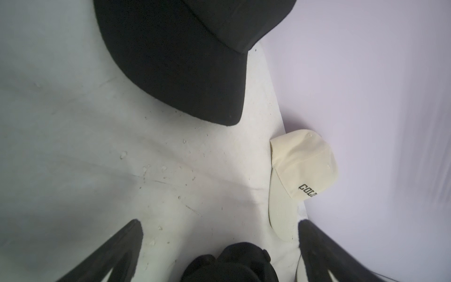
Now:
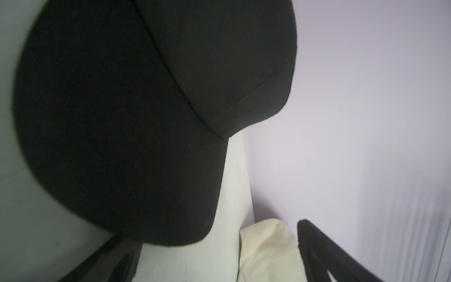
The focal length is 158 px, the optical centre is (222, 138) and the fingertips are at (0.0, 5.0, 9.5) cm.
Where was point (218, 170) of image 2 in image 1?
[239, 79]
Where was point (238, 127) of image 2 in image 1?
[252, 43]
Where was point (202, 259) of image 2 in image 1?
[236, 151]
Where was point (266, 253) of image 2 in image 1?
[297, 155]
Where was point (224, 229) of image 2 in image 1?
[254, 135]
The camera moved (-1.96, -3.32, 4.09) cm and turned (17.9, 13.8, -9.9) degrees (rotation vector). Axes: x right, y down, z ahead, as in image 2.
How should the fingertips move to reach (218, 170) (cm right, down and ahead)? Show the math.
In image 1: (239, 79)
Lens distortion: small, but non-square pixels can throw off triangulation
Depth by eye: about 15.6 cm
Right of the camera: about -0.3 cm
Down from the camera: about 3.0 cm
Offset = (right, down, depth) - fingertips = (-0.3, 3.0, 15.6) - (0.0, 5.0, 9.5) = (-0.3, -2.0, 6.1) cm
Would closing now pinch that exact spot? no
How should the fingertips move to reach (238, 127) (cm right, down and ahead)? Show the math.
In image 1: (252, 43)
Lens distortion: small, but non-square pixels can throw off triangulation
Depth by eye: about 15.6 cm
Right of the camera = (x - centre x) * depth / focal length = (238 - 222) * 15.6 / 158 = 1.6 cm
Down from the camera = (y - centre y) * depth / focal length = (127 - 138) * 15.6 / 158 = -1.1 cm
Offset = (right, down, depth) - fingertips = (1.6, -1.1, 15.6) - (0.0, 5.0, 9.5) = (1.6, -6.1, 6.1) cm
Would closing now pinch that exact spot? no
